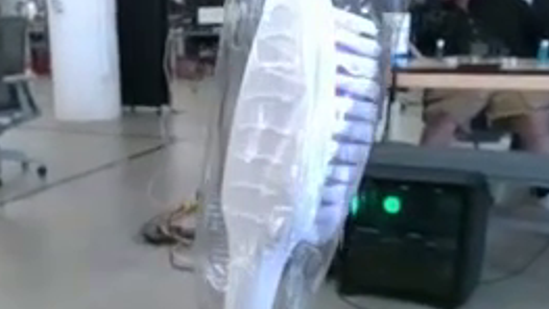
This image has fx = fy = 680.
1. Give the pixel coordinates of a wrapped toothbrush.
column 278, row 111
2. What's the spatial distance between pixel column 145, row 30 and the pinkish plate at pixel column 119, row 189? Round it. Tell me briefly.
I don't see the pinkish plate anywhere in the frame.
